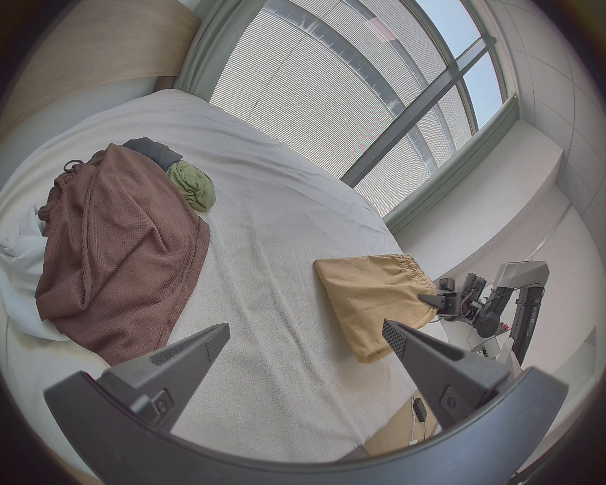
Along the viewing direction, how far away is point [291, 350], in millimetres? 249 millimetres
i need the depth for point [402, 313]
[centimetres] 28.7 centimetres
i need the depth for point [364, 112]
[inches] 42.5 inches
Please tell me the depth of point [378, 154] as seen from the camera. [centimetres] 127.8 centimetres
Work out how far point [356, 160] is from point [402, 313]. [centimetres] 150.3 centimetres
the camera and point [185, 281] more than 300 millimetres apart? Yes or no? No
